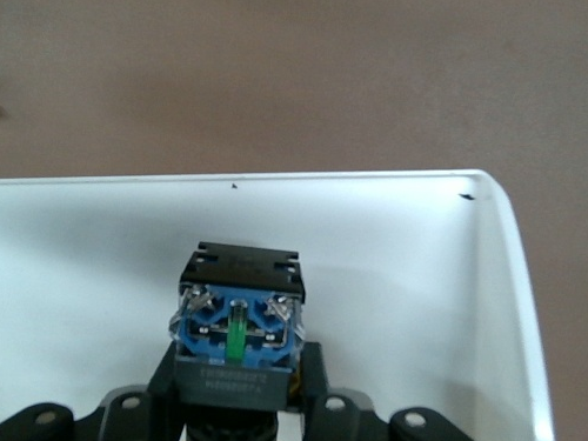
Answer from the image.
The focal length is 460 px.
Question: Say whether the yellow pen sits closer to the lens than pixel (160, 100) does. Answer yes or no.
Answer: not in this picture

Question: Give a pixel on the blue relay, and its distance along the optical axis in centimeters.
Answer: (236, 356), 13.4 cm

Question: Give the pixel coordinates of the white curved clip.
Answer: can't see any white curved clip

